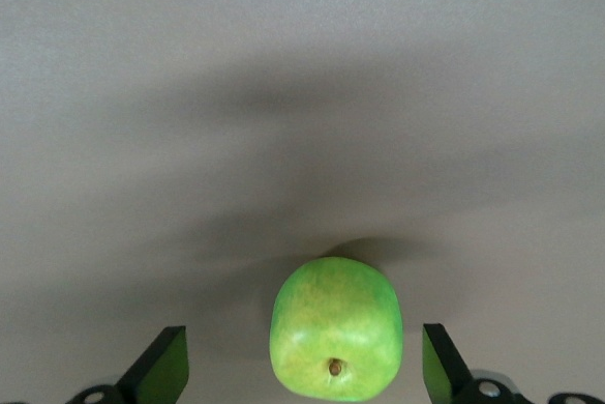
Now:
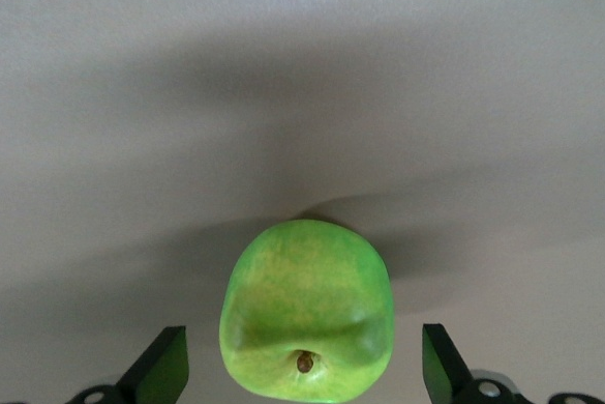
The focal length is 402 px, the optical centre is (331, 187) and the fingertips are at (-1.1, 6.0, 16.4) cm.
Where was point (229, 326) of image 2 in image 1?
[278, 340]
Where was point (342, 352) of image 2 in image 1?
[363, 359]
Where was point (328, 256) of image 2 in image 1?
[351, 287]
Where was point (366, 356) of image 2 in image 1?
[381, 362]
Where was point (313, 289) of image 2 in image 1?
[341, 311]
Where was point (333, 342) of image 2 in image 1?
[356, 351]
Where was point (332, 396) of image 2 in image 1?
[356, 394]
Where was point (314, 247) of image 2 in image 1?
[341, 280]
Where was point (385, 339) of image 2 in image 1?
[395, 349]
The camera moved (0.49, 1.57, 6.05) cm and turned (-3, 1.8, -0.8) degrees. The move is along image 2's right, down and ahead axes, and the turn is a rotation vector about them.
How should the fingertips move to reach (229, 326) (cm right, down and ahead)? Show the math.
Match in image 1: (278, 340)
Lens distortion: small
Corrected for the turn = (278, 340) rotated by (3, -1.8, 0.8) degrees = (264, 316)
Disparity in x = 264 − 229 = 35 px
Pixels from centre = 264 − 331 = -67 px
Depth = (focal length × move right − pixels from centre × move ahead) ÷ disparity = (402 × 0.49 − (-67) × 6.05) ÷ 35 = (196.98 − (-405.35)) ÷ 35 = 602.33 ÷ 35 = 17.2 cm
Right of the camera = (x − centre x) × depth ÷ focal length = (229 − 331) × 17.2 ÷ 402 = -4.4 cm
Down from the camera = (y − centre y) × depth ÷ focal length = (326 − 187) × 17.2 ÷ 402 = 5.9 cm
From the fingertips = (right, down, depth) − fingertips = (-4.4, 5.9, 17.2) − (-1.1, 6.0, 16.4) = (-3.3, -0.1, 0.8) cm
If I closed now, would that point be between the fingertips? maybe
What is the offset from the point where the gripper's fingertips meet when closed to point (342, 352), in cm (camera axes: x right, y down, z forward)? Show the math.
Match in image 1: (363, 359)
Lens distortion: small
Corrected for the turn = (363, 359) rotated by (3, -1.8, 0.8) degrees = (348, 335)
Disparity in y = 335 − 352 = -17 px
Pixels from centre = 335 − 187 = 148 px
Depth = (focal length × move down − pixels from centre × move ahead) ÷ disparity = (402 × 1.57 − 148 × 6.05) ÷ (-17) = (631.14 − 895.4) ÷ (-17) = -264.26 ÷ (-17) = 15.5 cm
Right of the camera = (x − centre x) × depth ÷ focal length = (342 − 331) × 15.5 ÷ 402 = 0.4 cm
Down from the camera = (y − centre y) × depth ÷ focal length = (352 − 187) × 15.5 ÷ 402 = 6.4 cm
From the fingertips = (right, down, depth) − fingertips = (0.4, 6.4, 15.5) − (-1.1, 6.0, 16.4) = (1.5, 0.4, -0.9) cm
If I closed now, would that point be between the fingertips? yes
